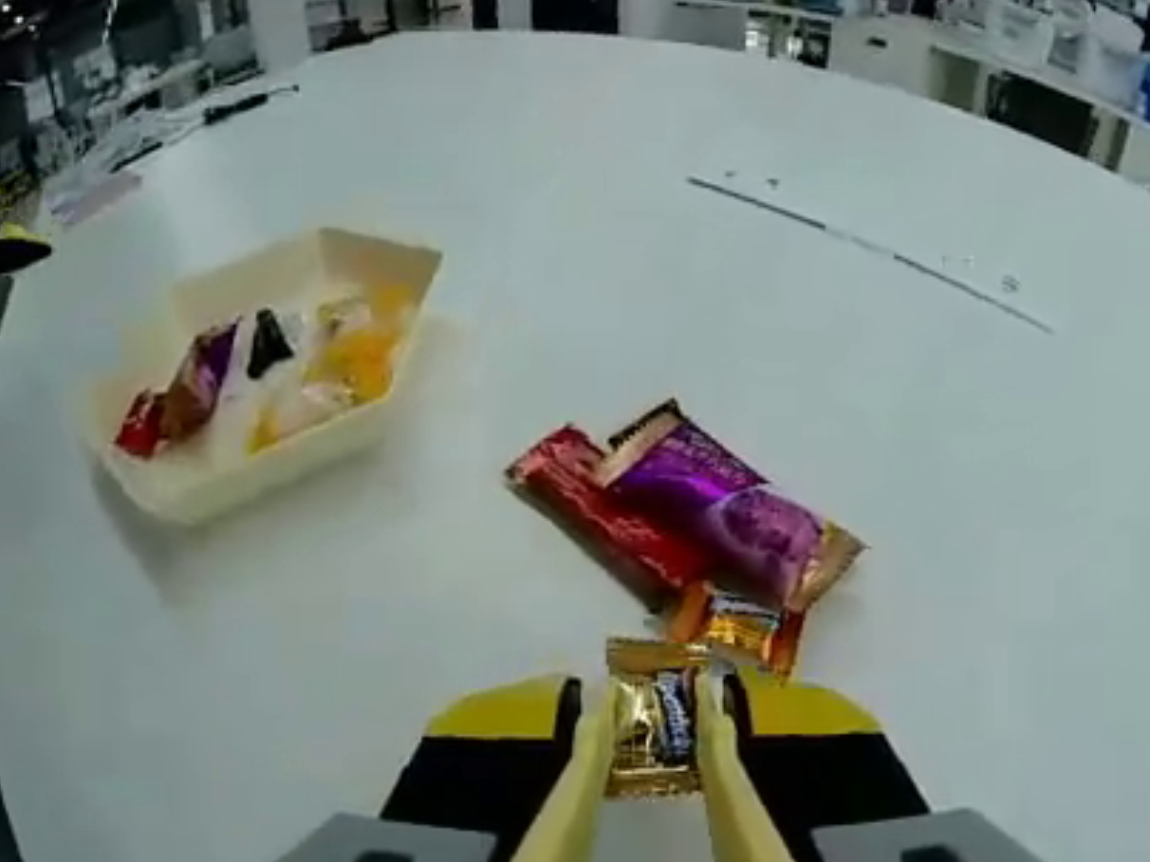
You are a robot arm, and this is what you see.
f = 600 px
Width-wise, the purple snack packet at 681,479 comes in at 2.9 cm.
